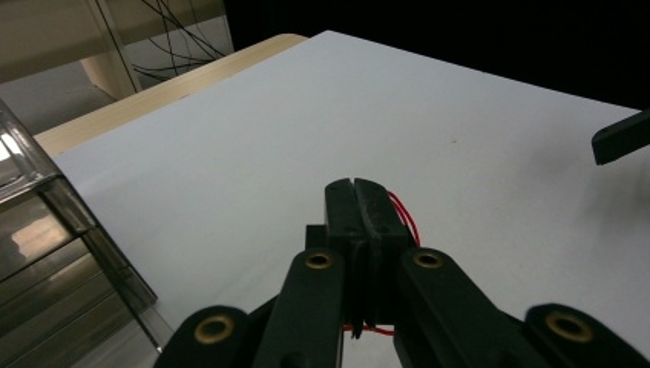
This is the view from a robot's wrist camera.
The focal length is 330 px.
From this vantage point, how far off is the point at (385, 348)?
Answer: 0.186 meters or so.
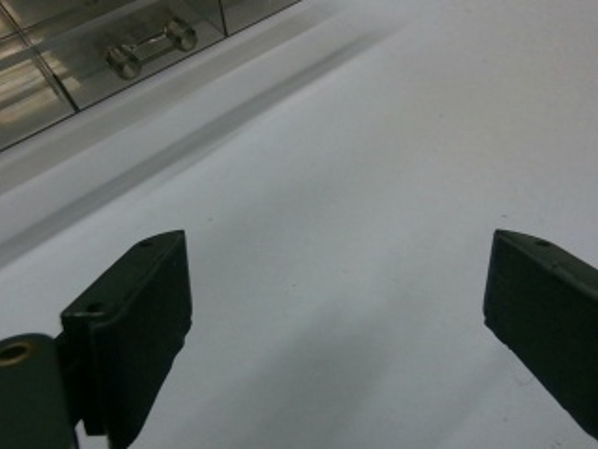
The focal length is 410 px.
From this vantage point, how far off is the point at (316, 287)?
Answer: 0.155 meters or so.
